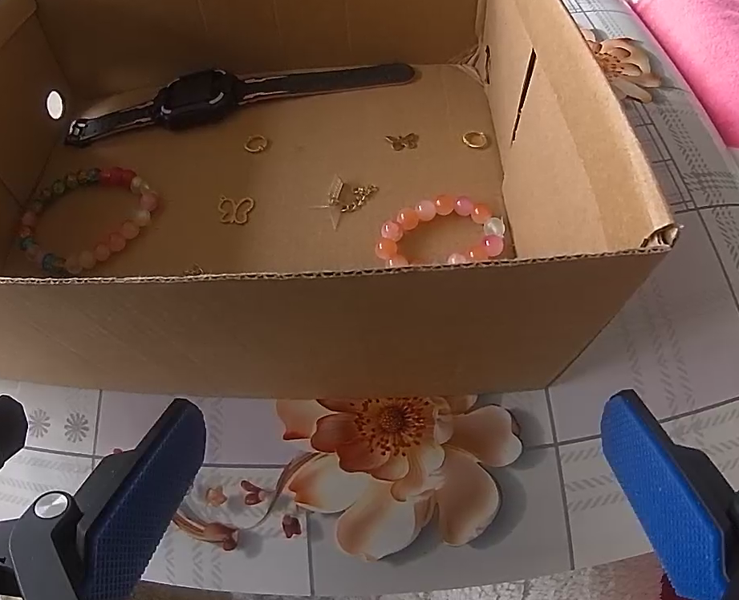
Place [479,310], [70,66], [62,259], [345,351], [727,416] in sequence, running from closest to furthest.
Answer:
[479,310] < [345,351] < [727,416] < [62,259] < [70,66]

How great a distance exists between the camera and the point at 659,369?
0.18 m

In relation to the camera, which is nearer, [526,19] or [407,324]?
[407,324]

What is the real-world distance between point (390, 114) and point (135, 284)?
0.679 ft

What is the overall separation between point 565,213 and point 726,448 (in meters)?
0.12

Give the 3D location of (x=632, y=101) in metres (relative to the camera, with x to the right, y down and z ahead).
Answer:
(0.158, -0.118, 0.249)

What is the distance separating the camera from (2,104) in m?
0.22

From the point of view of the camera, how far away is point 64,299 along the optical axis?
0.11 metres

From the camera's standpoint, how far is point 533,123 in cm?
17.7

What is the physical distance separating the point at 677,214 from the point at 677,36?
0.644ft

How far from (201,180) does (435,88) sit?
5.83 inches

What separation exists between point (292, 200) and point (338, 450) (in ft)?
0.41

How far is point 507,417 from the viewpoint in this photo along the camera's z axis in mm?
190

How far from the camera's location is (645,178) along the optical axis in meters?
0.10

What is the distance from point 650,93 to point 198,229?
27.5cm

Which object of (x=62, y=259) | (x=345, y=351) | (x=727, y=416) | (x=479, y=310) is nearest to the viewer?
(x=479, y=310)

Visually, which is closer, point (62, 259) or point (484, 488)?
point (484, 488)

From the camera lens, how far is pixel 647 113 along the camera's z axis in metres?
0.24

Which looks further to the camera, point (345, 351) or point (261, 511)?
point (261, 511)

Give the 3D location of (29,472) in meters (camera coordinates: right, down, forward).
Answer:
(-0.164, 0.085, 0.185)

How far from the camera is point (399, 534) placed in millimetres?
172

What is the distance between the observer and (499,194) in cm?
23.8

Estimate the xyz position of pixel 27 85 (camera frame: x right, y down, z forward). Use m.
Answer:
(-0.224, -0.132, 0.239)
